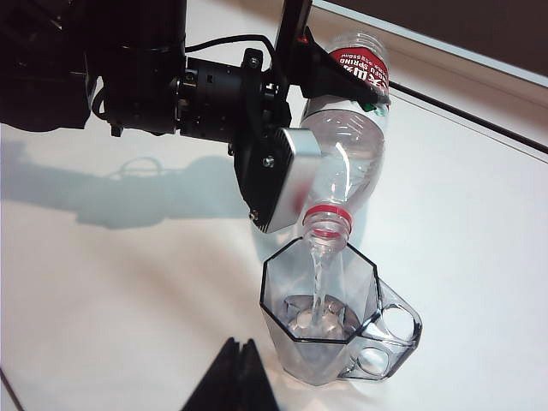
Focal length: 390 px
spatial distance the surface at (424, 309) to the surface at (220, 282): 191 millimeters.
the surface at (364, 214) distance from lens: 428 millimeters.
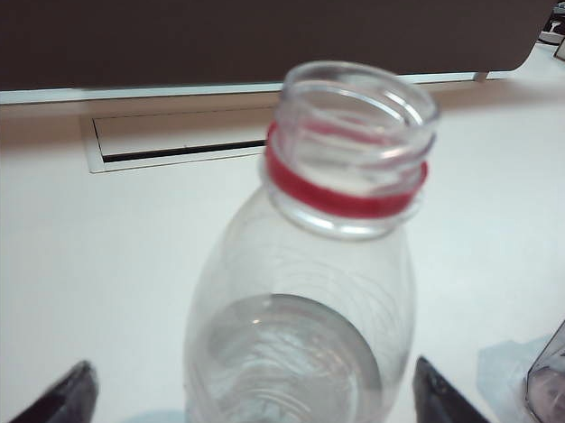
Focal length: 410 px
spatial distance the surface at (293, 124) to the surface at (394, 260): 250 millimeters.
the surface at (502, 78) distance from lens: 829 millimeters.
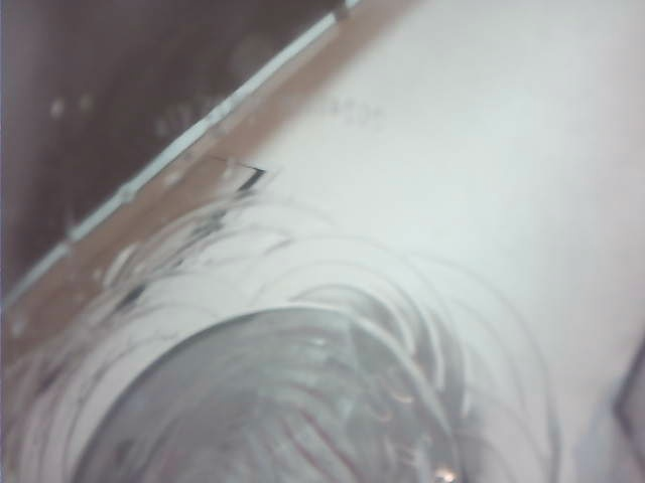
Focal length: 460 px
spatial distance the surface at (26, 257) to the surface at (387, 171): 343 millimeters.
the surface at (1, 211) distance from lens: 402 millimeters.
